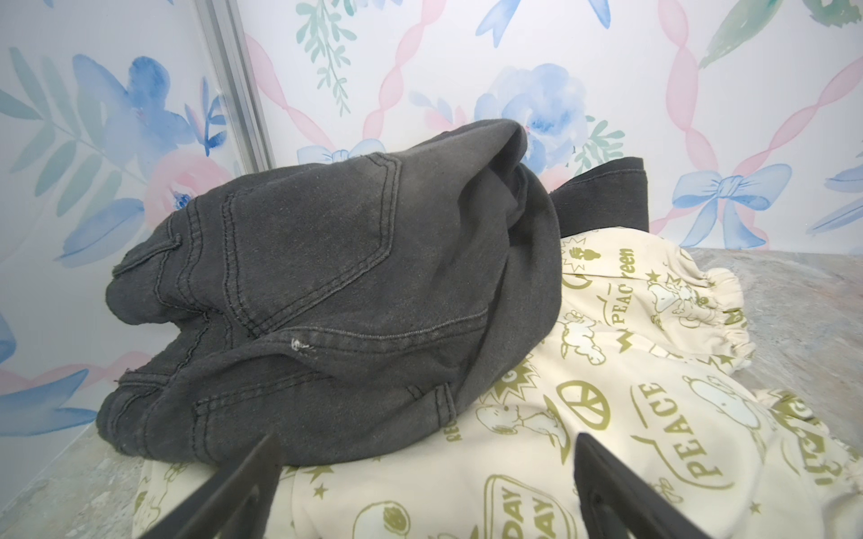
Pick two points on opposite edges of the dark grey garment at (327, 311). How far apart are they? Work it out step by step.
Actual size ≈ 31.4 cm
Opposite edges: (165, 349), (560, 258)
Apparent size = √((560 − 165)² + (349 − 258)²) = 405 px
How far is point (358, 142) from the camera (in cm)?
45.4
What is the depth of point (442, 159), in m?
0.191
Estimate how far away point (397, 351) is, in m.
0.164
